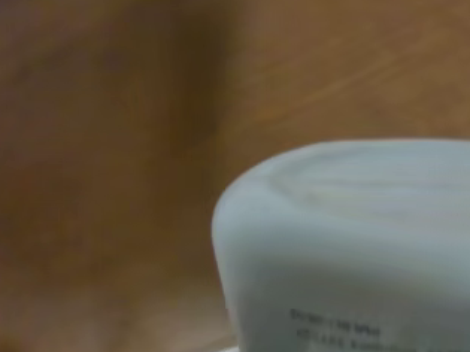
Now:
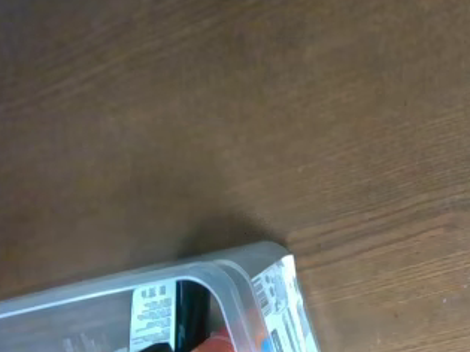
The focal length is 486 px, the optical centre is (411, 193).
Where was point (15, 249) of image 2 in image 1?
[135, 336]
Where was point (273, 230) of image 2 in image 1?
hidden
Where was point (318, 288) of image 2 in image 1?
out of view
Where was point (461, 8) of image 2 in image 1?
out of view
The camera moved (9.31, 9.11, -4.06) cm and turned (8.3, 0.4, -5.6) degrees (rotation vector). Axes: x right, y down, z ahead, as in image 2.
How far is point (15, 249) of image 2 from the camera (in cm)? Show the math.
Match in image 1: (135, 336)
Lens distortion: too large to triangulate
Depth by eye ≈ 37.7 cm
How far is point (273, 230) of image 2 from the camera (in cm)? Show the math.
Match in image 1: hidden, so can't triangulate
Depth by eye ≈ 33.8 cm
